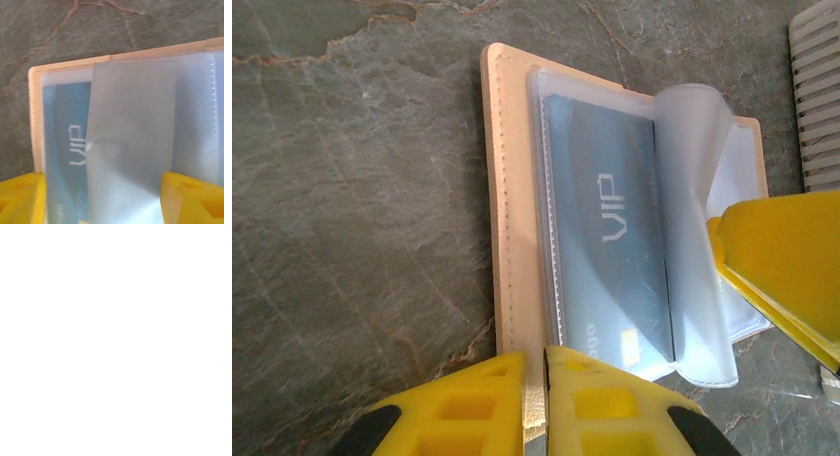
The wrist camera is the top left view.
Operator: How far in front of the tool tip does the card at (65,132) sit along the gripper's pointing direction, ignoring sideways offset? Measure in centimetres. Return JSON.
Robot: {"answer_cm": 3.6}
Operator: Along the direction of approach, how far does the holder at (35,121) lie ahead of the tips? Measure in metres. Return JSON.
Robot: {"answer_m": 0.062}
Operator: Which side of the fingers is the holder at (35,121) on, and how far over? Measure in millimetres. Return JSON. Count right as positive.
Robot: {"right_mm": -44}
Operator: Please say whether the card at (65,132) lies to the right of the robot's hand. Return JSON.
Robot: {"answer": false}
